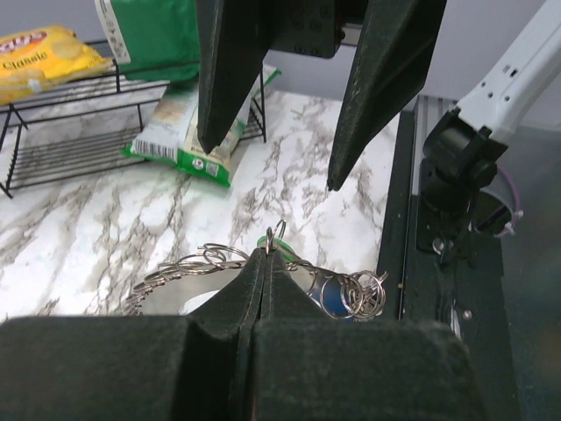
Input: Which of point [542, 362] and point [379, 57] is at the front, depth-wise?
[a] point [542, 362] [b] point [379, 57]
Output: b
Input: What distance separates point [96, 185] from point [379, 57]?
[a] 9.3 cm [b] 16.8 cm [c] 30.5 cm [d] 55.2 cm
Output: d
Input: What's the distance to point [134, 199] from the camera position?
[a] 34.1 cm [b] 53.7 cm [c] 84.7 cm
Output: b
Input: What's farther from the viewpoint: point [96, 185] or point [310, 48]?
[a] point [96, 185] [b] point [310, 48]
Output: a
Input: How far away from the viewer does point [459, 21] sit?
[a] 60.8 cm [b] 30.5 cm [c] 121.4 cm
Output: a
Input: Find the distance between point [381, 205] and the camera.
[a] 13.4 cm [b] 6.7 cm [c] 53.1 cm [d] 26.6 cm
Output: c
Input: How far off is point [134, 199] from point [542, 362]?
[a] 12.7 cm [b] 57.7 cm [c] 27.1 cm [d] 6.0 cm
Output: b
